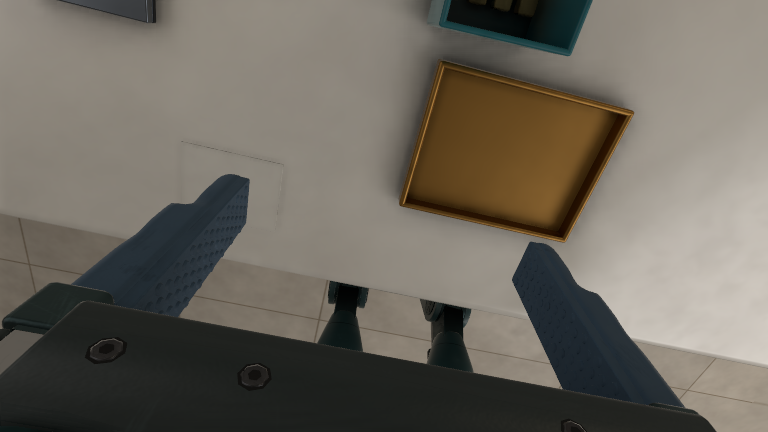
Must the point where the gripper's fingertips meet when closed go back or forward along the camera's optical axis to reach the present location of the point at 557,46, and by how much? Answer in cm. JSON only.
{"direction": "forward", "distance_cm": 10.6}

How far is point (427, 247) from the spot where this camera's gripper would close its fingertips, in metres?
0.276

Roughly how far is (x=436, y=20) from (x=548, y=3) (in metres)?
0.099

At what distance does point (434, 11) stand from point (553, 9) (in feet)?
0.282

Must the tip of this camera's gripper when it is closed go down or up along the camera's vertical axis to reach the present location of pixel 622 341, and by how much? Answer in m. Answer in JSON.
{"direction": "down", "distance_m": 0.029}

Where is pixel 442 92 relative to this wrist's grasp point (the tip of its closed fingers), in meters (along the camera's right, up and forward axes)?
(0.051, 0.117, 0.191)

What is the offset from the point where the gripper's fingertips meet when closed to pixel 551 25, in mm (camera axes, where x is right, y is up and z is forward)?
(118, 143, 122)

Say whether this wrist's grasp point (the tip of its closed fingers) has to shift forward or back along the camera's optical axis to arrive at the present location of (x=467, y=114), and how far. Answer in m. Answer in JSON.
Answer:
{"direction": "forward", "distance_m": 0.200}

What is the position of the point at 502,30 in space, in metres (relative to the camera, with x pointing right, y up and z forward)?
(0.099, 0.155, 0.321)

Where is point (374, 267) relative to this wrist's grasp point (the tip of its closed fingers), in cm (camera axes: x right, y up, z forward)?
(-1.3, -5.2, 28.4)

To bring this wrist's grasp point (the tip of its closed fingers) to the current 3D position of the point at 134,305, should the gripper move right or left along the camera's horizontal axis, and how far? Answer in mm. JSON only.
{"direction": "left", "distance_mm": 53}

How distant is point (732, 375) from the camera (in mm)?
1796

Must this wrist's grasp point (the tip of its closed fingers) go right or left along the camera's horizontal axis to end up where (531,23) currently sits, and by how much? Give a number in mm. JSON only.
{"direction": "right", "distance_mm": 119}

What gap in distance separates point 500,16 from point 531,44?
0.092 m

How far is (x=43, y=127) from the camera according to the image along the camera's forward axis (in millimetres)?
368

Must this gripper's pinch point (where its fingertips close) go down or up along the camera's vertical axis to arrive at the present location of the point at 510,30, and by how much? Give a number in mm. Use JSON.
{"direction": "up", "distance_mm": 162}

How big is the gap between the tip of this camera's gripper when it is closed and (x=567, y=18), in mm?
207

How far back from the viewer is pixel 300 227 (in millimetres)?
414

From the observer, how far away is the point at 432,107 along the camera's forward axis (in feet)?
1.107

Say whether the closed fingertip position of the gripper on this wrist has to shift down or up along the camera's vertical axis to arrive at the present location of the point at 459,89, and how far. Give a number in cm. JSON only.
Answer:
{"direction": "up", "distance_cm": 12.0}
